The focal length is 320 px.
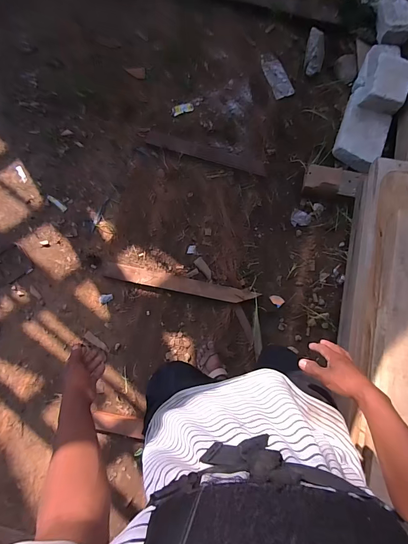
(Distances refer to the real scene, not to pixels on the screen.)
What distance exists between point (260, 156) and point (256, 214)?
0.882 ft

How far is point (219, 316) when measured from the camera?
4.550ft

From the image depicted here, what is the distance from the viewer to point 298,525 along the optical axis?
17.9 cm

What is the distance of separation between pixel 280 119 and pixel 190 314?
39.28 inches

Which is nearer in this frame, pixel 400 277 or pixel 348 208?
pixel 400 277

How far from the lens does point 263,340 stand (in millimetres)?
1345

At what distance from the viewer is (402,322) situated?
1.018 metres

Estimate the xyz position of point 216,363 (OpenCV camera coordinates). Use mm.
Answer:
(52, 379, 1309)

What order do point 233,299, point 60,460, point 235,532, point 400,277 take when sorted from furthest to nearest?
point 233,299, point 400,277, point 60,460, point 235,532

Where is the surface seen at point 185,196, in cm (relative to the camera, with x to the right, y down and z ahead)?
(-8.6, -35.3, 147.3)

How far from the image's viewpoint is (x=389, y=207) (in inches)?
44.74

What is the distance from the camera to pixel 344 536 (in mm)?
176

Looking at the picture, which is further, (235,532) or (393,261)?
(393,261)

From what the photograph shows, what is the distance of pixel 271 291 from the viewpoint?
4.586 ft

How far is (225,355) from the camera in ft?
4.479

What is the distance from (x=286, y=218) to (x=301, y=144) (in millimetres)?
360

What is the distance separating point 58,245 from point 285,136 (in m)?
1.167

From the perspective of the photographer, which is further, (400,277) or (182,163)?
(182,163)

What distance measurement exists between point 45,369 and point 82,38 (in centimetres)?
155.4

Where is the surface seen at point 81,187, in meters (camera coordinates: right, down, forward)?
(-0.574, -0.397, 1.475)

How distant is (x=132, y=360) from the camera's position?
1355 millimetres

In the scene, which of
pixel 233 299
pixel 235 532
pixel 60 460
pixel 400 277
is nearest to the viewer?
pixel 235 532

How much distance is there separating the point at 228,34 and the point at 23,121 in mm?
1084
